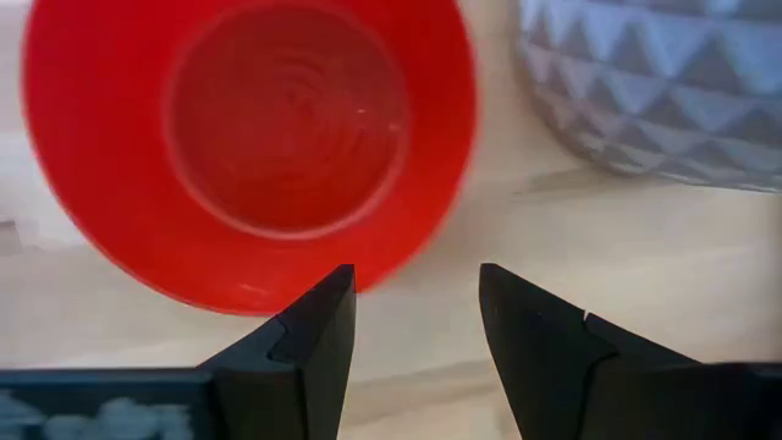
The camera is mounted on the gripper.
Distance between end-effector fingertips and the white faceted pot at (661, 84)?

About 7.4 cm.

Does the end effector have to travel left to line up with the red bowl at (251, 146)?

Yes.

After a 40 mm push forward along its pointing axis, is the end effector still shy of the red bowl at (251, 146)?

Yes.

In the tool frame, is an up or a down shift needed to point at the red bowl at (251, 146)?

Up.

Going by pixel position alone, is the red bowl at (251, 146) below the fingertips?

No.

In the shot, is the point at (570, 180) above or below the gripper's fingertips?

Above.

